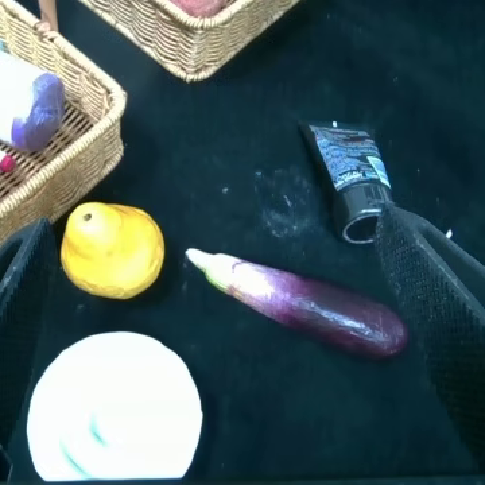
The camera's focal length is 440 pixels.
Scanning this photo from top to bottom, which do you reach first, the eggplant or the black squeeze tube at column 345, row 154?

the black squeeze tube

Suppose the planner mirrors the frame horizontally. Which side, left or right, holds the black squeeze tube?

left

Cropping in from just one edge, from which edge, bottom or top, would the eggplant survive longer than the black squeeze tube?

top

If the black squeeze tube gets towed away from the middle of the image, which side goes last, right or left?

left

Viewed in portrait after a clockwise quarter-turn, does the eggplant lie toward the bottom or top?

bottom

If I add a logo on one half, which half makes it overlap the eggplant, left or right?

right

